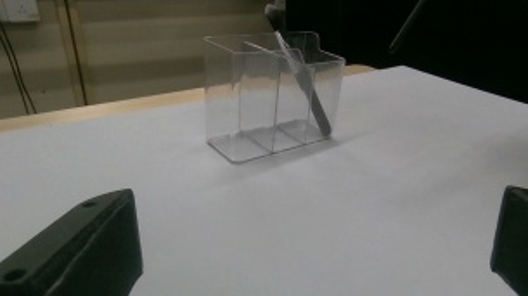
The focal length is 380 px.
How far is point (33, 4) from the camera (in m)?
1.17
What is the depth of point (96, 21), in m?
1.32
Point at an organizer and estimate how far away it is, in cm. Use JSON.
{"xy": [272, 77], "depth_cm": 32.1}
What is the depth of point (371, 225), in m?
0.28
